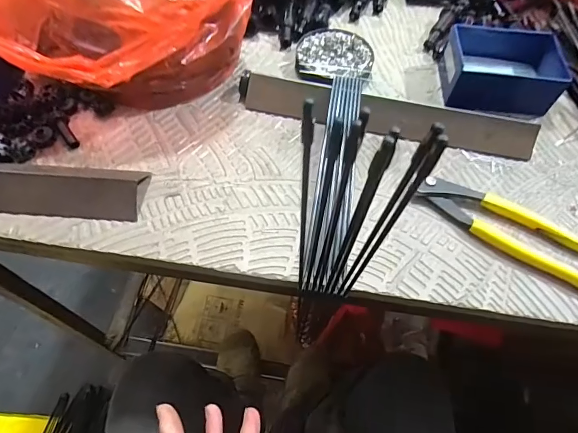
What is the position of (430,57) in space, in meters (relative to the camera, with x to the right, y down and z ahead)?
(0.168, -0.189, 0.477)

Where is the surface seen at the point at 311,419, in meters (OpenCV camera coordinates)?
(0.037, 0.334, 0.661)

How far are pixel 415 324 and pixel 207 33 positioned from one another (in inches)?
35.90

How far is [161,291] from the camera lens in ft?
3.621

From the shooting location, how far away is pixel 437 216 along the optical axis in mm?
357

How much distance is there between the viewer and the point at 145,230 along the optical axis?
335mm

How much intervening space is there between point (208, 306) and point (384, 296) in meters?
0.746

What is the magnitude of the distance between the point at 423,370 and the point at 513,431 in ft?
2.443

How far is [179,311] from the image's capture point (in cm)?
101.3

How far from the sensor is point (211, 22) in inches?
15.27

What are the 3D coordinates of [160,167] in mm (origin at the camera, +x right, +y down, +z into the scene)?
(-118, -45, 370)

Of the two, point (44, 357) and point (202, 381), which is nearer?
point (202, 381)

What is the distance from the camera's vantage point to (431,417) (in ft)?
1.617

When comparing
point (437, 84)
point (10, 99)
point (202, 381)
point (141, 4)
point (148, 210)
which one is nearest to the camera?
point (141, 4)

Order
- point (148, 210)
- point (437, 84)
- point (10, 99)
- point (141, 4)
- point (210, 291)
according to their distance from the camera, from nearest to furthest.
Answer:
point (141, 4) < point (148, 210) < point (10, 99) < point (437, 84) < point (210, 291)

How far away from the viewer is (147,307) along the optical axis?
1108 millimetres

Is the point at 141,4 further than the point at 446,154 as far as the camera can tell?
No

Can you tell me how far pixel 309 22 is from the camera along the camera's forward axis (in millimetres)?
472

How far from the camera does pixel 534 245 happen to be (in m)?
0.346

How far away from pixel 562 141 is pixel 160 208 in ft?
1.327

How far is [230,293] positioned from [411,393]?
57.1 centimetres

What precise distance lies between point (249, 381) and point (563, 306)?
70.6 centimetres

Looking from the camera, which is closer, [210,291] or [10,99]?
[10,99]
